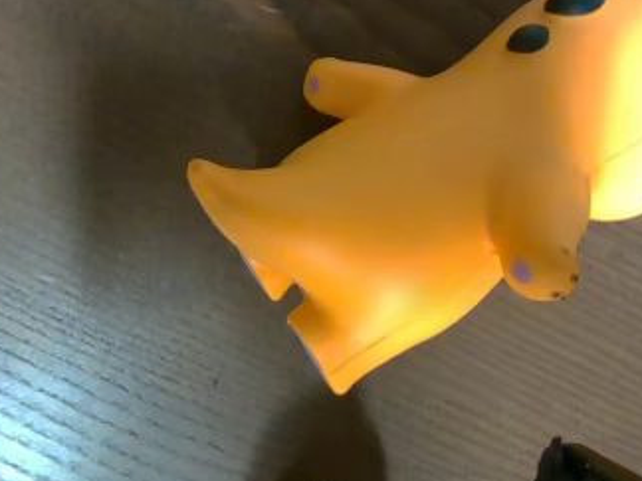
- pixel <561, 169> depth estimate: 15.9 cm
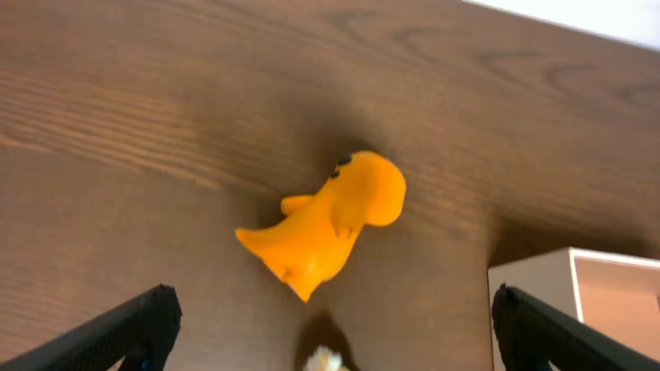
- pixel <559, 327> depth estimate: 7.0 cm
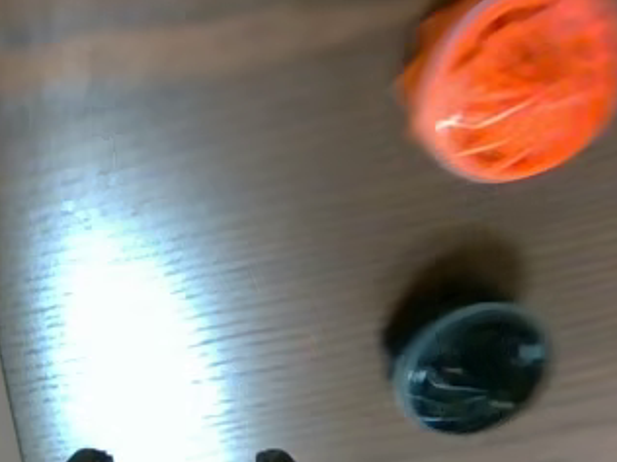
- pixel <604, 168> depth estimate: 22.7 cm
